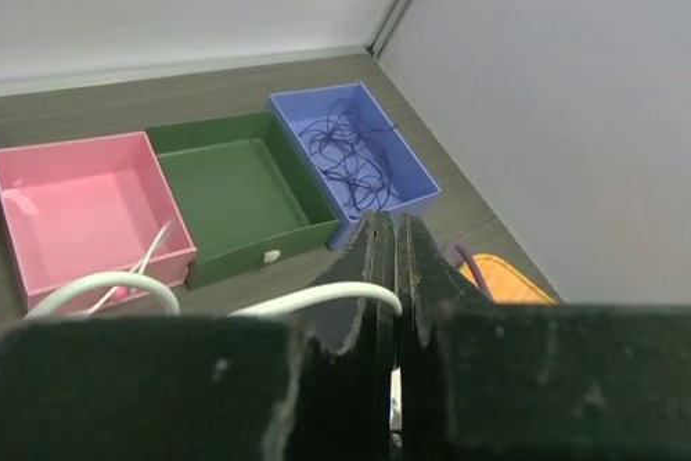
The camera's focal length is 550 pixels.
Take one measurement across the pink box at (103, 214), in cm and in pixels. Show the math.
Actual size ≈ 16.6 cm
Edge pixels: (9, 229), (174, 203)
Size in pixels = √((174 - 9)² + (229 - 203)²) = 167 px
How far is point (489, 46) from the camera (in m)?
0.924
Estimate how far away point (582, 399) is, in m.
0.031
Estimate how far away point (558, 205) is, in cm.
89.4
